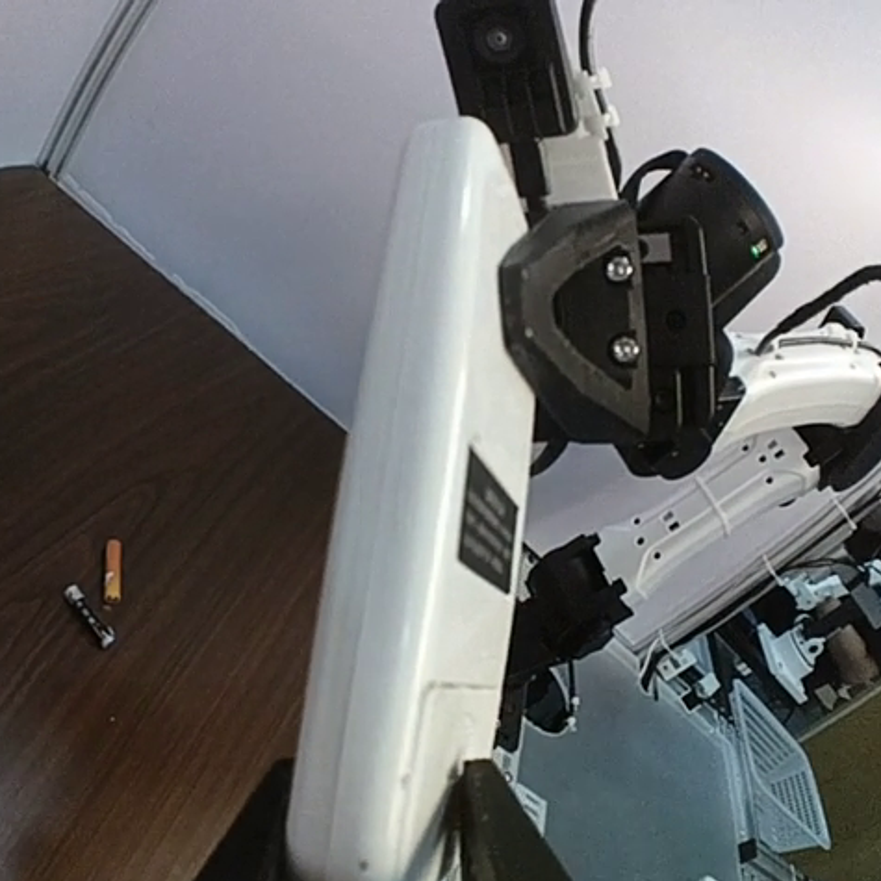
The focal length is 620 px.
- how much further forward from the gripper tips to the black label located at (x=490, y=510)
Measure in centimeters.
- About 2.0 centimeters along the axis.
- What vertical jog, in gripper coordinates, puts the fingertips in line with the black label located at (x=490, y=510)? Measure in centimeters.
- It's 4.1 centimeters up in the gripper's frame.
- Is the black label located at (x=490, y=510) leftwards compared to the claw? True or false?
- False.
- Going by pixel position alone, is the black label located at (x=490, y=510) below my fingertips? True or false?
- False.
